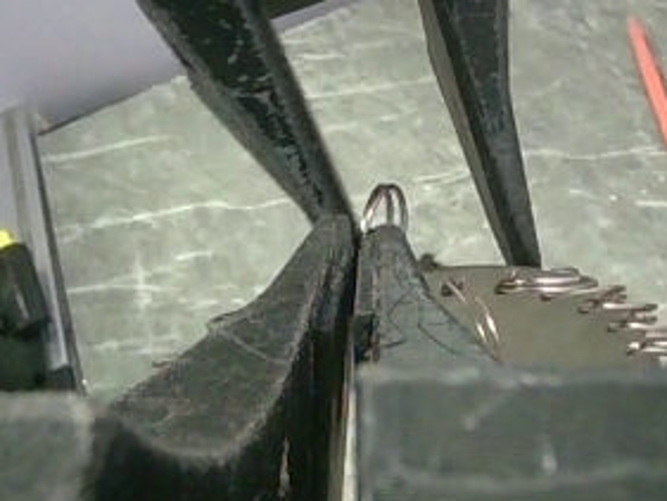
Between pixel <188, 193> and pixel <278, 153>, the one more in the foreground is pixel <278, 153>.
Pixel <84, 122> sits 77.0 cm from the camera.
The depth of pixel <373, 146> is 67.6 cm.
As the crow flies, pixel <373, 146> to pixel <84, 122> is 25.3 cm.
Along the camera's viewing axis, pixel <373, 62> is 73.0 cm out.
